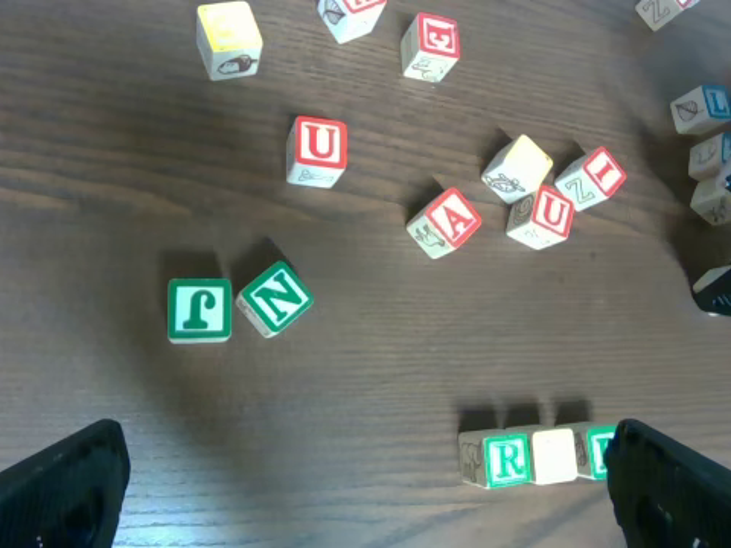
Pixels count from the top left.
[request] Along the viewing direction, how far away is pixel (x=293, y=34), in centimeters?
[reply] Around 32.8 centimeters.
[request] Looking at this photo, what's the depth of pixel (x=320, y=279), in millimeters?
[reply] 301 millimeters from the camera.
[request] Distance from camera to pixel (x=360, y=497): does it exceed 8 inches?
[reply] Yes
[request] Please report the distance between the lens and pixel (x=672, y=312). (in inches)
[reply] About 15.3 inches.
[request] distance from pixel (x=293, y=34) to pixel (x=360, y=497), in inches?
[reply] Around 11.6 inches, point to point.
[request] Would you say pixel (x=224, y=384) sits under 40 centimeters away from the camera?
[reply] Yes
